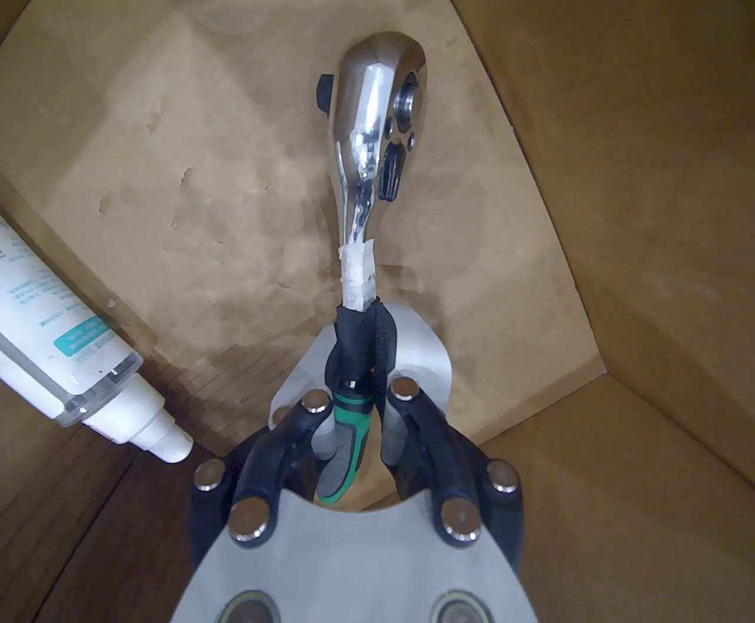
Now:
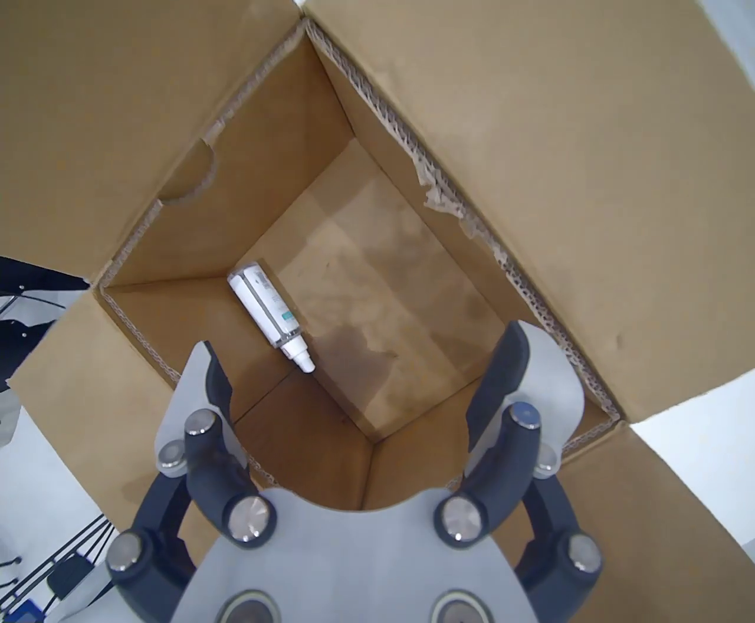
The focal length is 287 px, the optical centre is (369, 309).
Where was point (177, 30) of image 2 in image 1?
out of view
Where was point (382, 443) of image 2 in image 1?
hidden
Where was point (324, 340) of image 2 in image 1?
[205, 376]
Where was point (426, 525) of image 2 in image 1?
on the gripper
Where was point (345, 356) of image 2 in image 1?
[261, 405]
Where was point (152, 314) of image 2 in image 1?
out of view
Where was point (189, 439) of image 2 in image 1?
on the gripper
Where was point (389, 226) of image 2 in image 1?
hidden
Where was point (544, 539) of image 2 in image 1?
on the gripper
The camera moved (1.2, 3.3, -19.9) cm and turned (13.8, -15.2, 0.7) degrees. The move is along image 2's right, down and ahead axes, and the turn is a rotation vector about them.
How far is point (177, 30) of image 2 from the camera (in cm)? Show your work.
Match in image 1: out of view, so can't triangulate
Estimated depth ≈ 12.2 cm
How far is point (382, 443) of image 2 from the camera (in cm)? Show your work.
Match in image 1: hidden, so can't triangulate
Estimated depth ≈ 35.5 cm
